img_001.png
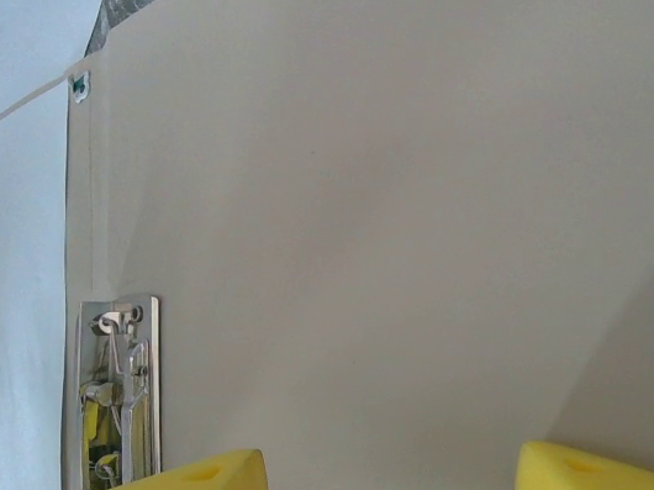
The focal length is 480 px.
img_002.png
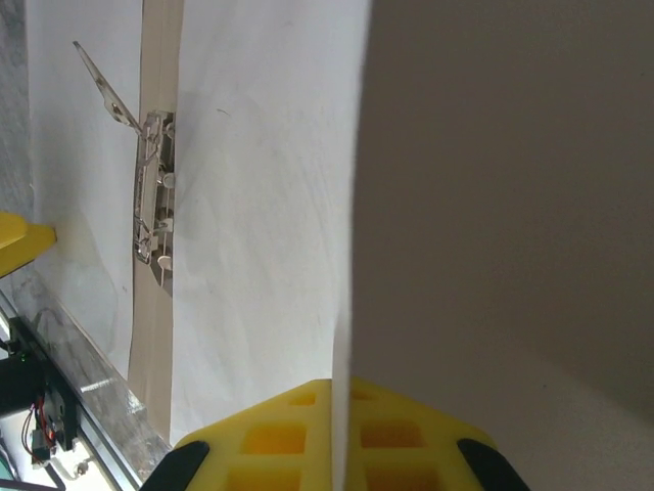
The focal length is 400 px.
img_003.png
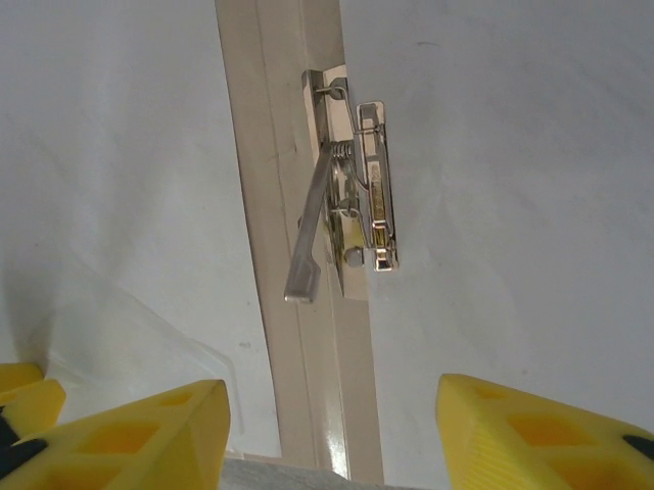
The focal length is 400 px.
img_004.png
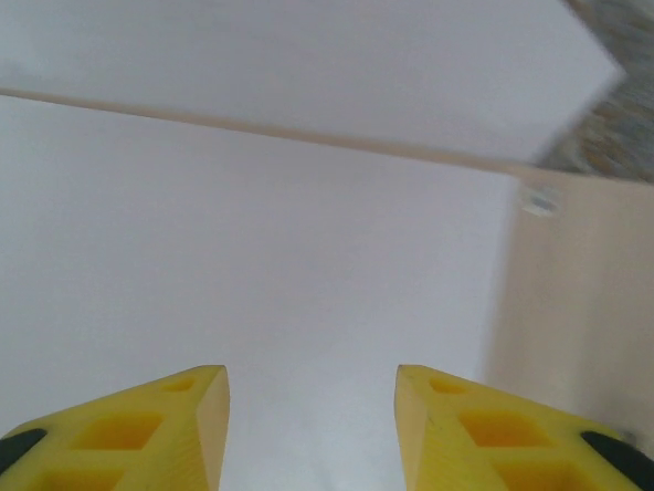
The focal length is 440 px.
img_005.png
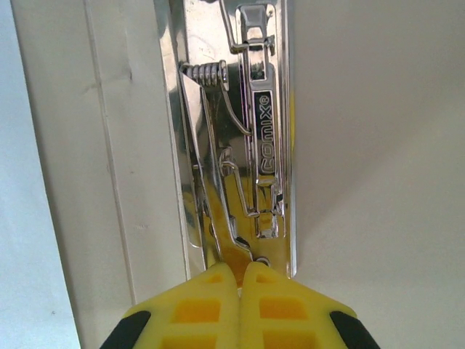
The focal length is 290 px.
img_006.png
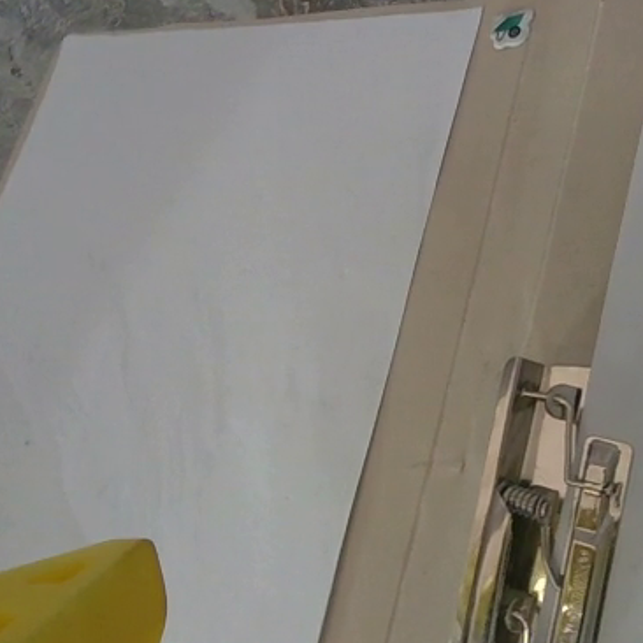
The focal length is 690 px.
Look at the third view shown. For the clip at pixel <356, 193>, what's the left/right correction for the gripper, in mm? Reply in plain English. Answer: Maybe 12 millimeters to the right.
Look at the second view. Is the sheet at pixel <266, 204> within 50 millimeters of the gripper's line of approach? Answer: Yep
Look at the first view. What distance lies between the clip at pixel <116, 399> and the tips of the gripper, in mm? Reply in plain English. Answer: My estimate: 122 millimeters.
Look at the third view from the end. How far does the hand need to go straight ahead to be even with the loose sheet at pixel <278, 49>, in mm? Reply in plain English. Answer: The loose sheet at pixel <278, 49>: 116 millimeters.
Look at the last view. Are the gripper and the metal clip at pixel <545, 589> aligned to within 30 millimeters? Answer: Nope
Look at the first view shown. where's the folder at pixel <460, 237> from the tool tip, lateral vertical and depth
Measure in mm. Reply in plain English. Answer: 15 millimeters to the right, 37 millimeters up and 29 millimeters forward, gripper frame.
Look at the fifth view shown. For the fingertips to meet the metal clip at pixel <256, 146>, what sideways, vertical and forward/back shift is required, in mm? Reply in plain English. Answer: Head 5 millimeters to the right, 44 millimeters up and 9 millimeters forward.
